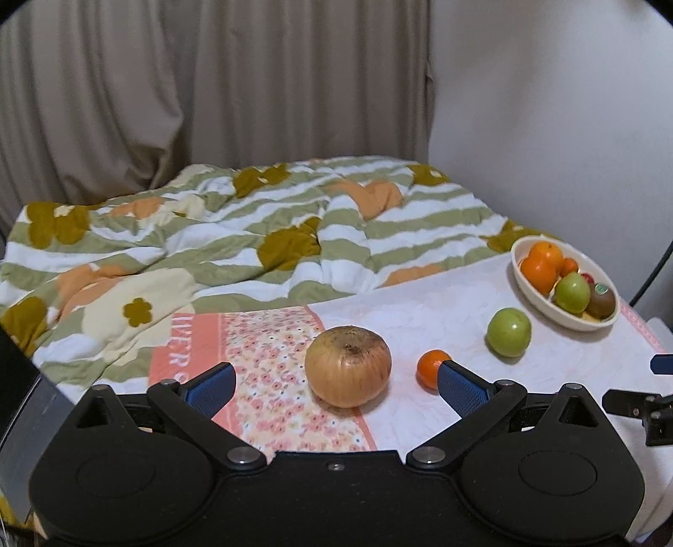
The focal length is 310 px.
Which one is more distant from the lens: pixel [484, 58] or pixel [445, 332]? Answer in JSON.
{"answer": "pixel [484, 58]"}
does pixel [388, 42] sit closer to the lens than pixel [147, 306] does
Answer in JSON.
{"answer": false}
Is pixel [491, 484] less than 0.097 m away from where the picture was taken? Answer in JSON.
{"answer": true}
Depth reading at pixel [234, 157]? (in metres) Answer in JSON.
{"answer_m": 1.240}
